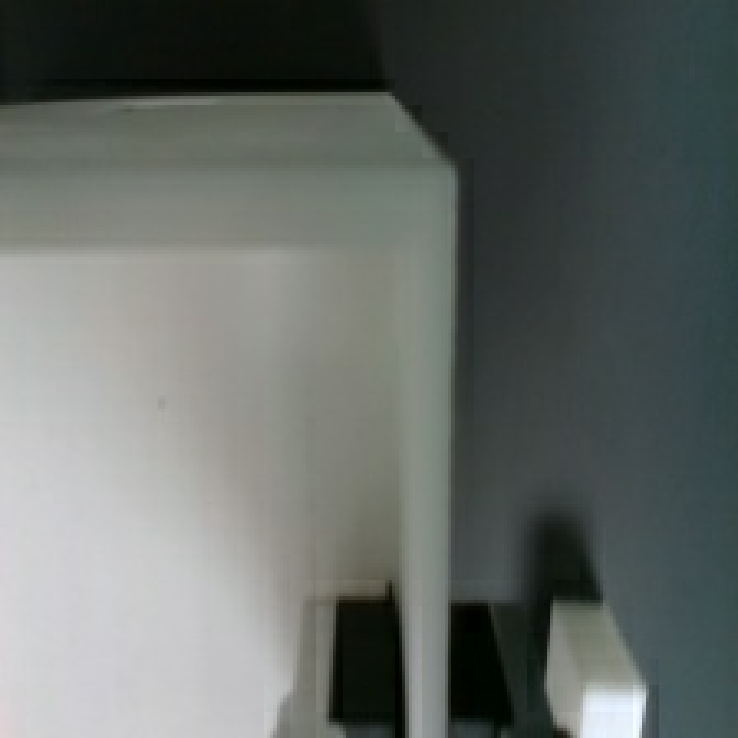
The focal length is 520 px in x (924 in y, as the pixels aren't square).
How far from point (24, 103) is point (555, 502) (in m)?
0.191

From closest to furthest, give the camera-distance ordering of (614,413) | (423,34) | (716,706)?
(423,34) → (614,413) → (716,706)

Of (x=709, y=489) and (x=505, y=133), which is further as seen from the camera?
(x=709, y=489)

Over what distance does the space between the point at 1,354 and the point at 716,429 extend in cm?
22.1

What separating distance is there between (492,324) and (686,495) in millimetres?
83

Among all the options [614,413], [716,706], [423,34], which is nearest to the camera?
[423,34]

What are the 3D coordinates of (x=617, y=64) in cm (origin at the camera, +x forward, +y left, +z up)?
(16.4, -7.6, 5.3)

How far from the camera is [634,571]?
19.6 cm

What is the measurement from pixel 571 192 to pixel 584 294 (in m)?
0.020

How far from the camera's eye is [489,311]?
0.582ft

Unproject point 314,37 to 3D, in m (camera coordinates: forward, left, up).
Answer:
(0.160, 0.018, 0.056)

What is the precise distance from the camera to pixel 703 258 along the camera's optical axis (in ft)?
0.576

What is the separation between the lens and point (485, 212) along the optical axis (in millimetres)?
171

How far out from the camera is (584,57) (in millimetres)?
164

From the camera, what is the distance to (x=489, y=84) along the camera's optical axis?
0.164 m

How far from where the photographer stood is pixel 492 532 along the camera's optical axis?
0.192m

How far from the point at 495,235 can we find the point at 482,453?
44 millimetres

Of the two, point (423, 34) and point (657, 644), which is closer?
point (423, 34)

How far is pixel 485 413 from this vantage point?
7.23 inches

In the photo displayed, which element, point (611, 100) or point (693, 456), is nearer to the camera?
point (611, 100)

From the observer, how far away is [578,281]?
0.176 metres

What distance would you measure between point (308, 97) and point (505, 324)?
3.10 inches

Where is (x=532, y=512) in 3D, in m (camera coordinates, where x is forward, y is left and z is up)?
(0.191, -0.058, -0.031)
